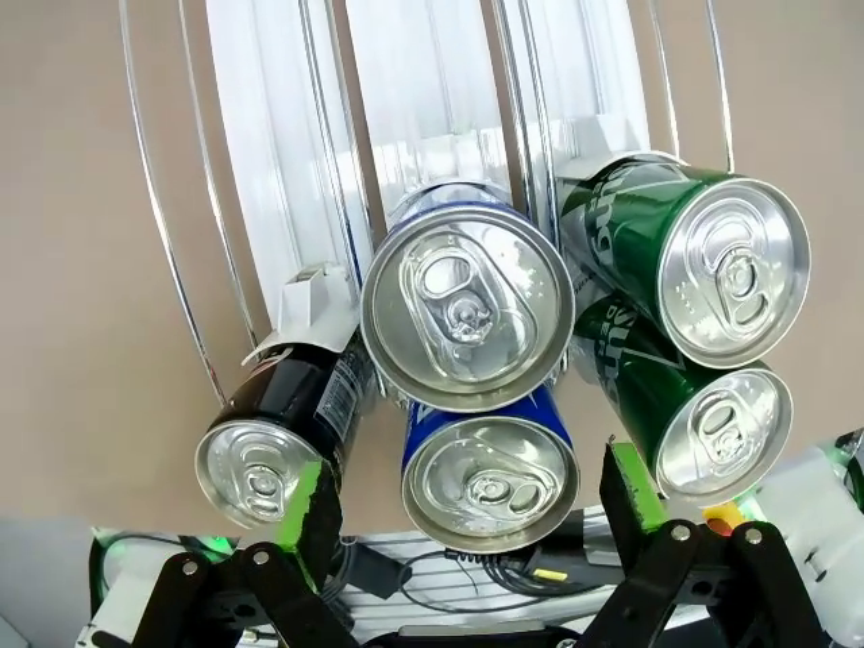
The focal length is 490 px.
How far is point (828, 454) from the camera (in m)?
0.457
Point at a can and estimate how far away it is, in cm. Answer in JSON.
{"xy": [466, 311], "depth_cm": 11.3}
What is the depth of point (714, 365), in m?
0.116
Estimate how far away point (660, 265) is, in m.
0.108
